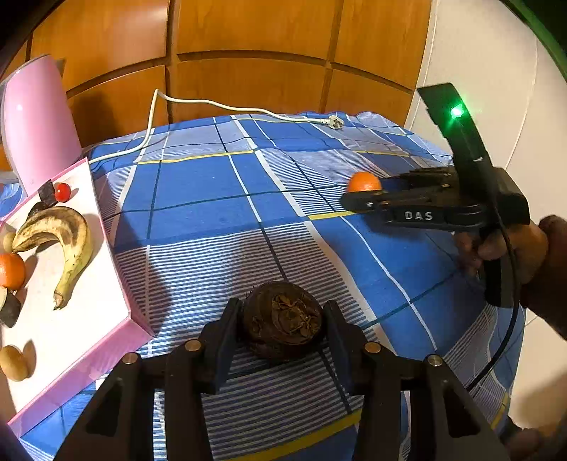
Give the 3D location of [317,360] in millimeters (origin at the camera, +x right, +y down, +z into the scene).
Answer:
(19, 60, 104)

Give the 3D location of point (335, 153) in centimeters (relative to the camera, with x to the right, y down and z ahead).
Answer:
(8.6, -15.1, 32.0)

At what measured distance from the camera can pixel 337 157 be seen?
1.009 ft

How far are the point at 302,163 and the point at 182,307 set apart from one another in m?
0.232

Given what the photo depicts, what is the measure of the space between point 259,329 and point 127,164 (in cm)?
28.4

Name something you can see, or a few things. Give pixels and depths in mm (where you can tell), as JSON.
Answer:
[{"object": "pink tray", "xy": [92, 340]}, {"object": "banana", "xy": [67, 241]}, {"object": "dark brown fruit", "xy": [282, 321], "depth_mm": 97}]

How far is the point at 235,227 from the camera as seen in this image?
6.86 inches

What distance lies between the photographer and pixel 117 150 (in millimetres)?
270

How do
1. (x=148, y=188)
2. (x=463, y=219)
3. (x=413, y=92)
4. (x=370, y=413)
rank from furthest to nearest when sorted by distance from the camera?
(x=413, y=92), (x=148, y=188), (x=463, y=219), (x=370, y=413)

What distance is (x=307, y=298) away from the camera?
0.355 ft

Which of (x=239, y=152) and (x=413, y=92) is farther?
(x=413, y=92)

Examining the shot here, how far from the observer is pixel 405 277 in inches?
6.05

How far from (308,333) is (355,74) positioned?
656mm

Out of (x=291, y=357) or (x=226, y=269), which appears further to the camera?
(x=226, y=269)

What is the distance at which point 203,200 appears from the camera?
195 millimetres

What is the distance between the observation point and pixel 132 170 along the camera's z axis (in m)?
0.217

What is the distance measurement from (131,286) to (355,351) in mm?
137

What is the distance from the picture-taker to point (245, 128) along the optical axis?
0.345m
